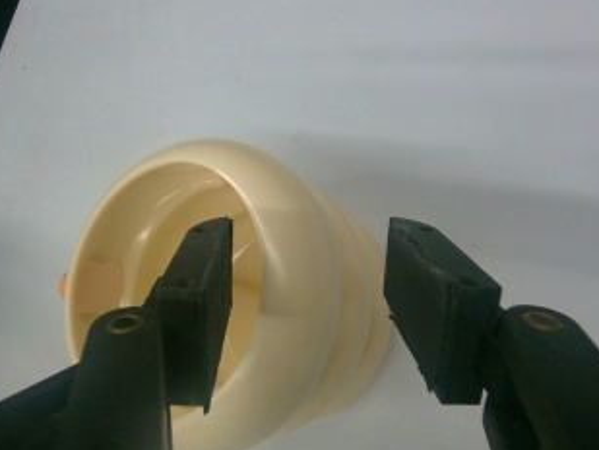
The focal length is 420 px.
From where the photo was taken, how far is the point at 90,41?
34.5 cm

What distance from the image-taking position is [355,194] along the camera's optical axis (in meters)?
0.21

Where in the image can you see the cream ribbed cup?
[251, 286]

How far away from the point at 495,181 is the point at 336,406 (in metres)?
0.12

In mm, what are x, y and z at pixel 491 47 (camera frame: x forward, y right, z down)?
(199, 88, -82)

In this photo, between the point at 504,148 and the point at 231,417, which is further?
the point at 504,148

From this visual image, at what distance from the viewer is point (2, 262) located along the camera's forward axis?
33.3cm

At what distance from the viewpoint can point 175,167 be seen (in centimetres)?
13.6

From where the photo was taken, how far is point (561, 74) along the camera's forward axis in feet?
0.60

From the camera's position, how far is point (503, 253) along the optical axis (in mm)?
178

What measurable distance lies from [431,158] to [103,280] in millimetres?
151

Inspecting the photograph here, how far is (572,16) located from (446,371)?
0.603 feet

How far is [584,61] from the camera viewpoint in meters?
0.18

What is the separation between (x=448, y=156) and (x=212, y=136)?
14.1 cm

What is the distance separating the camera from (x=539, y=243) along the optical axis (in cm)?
17.3

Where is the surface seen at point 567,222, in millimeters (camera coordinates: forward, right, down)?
(171, 104, -1)

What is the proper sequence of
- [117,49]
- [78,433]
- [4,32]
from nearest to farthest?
[78,433] → [117,49] → [4,32]

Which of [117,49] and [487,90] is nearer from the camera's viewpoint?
[487,90]
